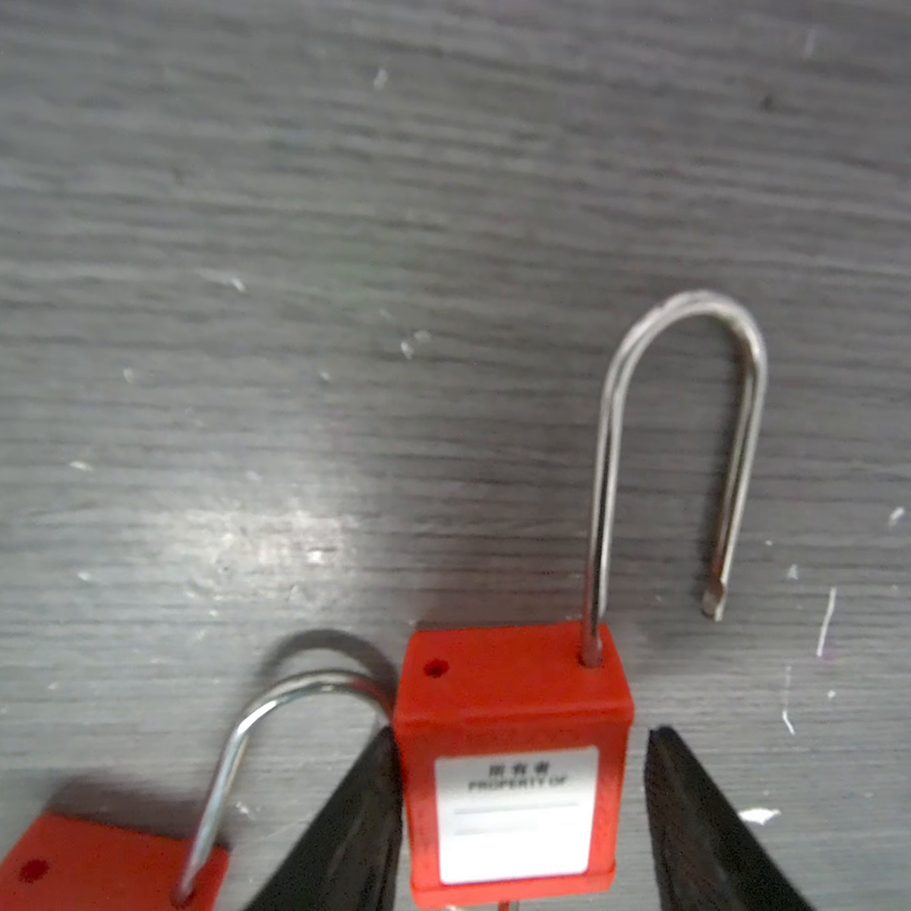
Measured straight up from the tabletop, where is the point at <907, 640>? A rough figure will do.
Around 0 centimetres.
